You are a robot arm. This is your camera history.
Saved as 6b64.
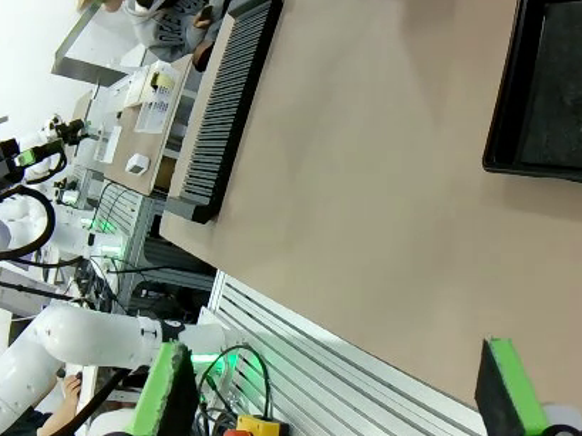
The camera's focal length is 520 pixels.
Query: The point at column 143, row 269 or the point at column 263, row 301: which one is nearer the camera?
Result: Pretty sure it's the point at column 263, row 301.
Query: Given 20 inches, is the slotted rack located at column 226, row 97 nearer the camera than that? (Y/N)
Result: N.
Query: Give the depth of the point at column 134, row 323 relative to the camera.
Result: 39.9 inches.
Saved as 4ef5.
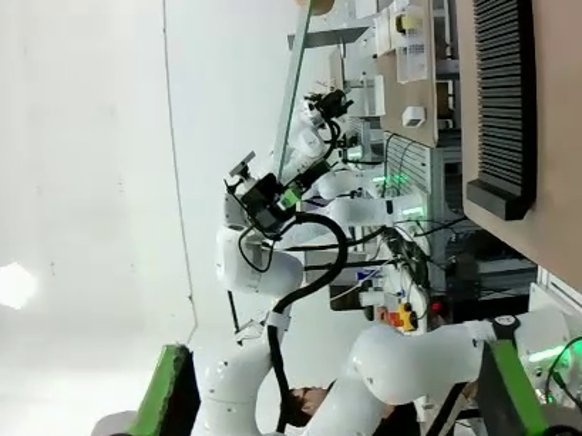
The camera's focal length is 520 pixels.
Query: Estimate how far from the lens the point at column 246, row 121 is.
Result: The point at column 246, row 121 sits about 182.1 inches away.
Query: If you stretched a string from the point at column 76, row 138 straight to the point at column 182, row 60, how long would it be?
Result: That's roughly 51.5 inches.
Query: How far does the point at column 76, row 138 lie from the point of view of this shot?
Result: I'd say 183.5 inches.
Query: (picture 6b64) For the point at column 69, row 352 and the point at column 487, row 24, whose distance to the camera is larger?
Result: The more distant is the point at column 69, row 352.
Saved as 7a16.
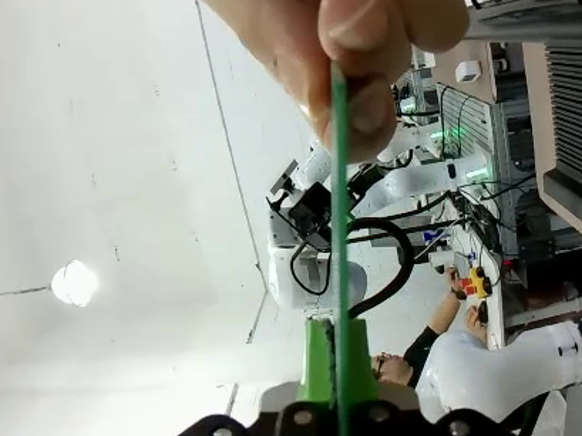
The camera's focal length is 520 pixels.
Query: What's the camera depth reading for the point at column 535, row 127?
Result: Maybe 31.3 inches.
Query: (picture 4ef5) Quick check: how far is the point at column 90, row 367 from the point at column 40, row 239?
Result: roughly 56.6 inches
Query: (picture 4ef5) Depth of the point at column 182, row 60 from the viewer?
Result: I'd say 175.9 inches.
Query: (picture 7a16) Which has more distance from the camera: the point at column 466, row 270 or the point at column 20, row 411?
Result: The point at column 20, row 411.
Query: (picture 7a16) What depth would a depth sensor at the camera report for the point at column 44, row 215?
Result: Roughly 202.5 inches.
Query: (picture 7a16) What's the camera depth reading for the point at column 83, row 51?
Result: It's about 175.1 inches away.
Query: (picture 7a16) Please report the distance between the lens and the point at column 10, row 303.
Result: It's about 200.1 inches away.
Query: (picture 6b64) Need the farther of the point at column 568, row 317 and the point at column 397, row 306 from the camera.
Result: It would be the point at column 397, row 306.
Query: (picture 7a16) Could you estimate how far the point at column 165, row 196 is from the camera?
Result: Approximately 196.6 inches.
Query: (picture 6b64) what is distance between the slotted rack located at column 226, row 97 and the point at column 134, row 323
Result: They're about 19.6 inches apart.
